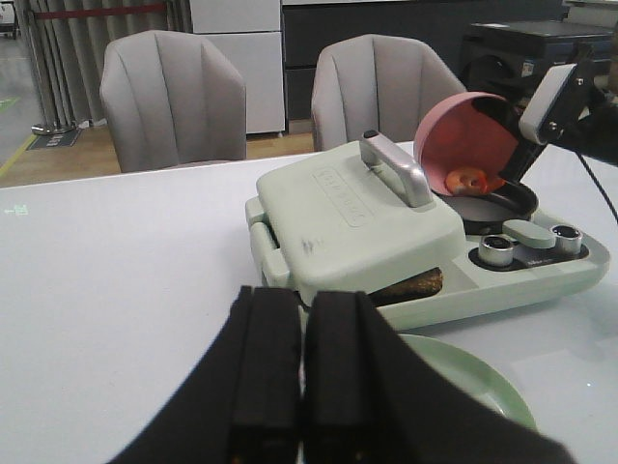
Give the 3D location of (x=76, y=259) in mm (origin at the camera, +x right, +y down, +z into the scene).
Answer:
(-310, 65, 636)

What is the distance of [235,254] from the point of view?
0.64m

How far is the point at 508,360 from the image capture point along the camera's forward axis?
0.45 metres

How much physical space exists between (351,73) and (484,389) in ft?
3.85

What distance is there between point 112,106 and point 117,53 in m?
0.20

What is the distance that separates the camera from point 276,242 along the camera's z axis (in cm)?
50.8

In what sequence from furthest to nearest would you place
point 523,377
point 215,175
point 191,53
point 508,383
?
1. point 191,53
2. point 215,175
3. point 523,377
4. point 508,383

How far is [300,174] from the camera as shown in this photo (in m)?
0.58

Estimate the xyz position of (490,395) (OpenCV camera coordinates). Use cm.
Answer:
(15.3, 15.7, 40.4)

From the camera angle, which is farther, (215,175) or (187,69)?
(187,69)

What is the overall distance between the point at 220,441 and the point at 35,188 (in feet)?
3.06

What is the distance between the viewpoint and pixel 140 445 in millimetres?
62

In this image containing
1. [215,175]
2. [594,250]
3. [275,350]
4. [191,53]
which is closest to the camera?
[275,350]

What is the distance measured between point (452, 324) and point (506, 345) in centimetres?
5.4

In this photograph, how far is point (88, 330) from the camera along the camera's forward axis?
50.6 cm

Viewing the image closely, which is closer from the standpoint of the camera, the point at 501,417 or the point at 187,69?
the point at 501,417

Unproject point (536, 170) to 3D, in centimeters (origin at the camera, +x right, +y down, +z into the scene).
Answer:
(41.6, -7.3, 87.7)

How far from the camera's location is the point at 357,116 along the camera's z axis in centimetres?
146.4

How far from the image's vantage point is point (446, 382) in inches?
3.00

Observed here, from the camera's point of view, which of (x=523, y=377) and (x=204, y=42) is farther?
(x=204, y=42)

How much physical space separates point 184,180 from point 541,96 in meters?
0.62

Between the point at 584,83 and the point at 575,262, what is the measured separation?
0.597ft

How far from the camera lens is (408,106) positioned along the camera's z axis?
1473mm
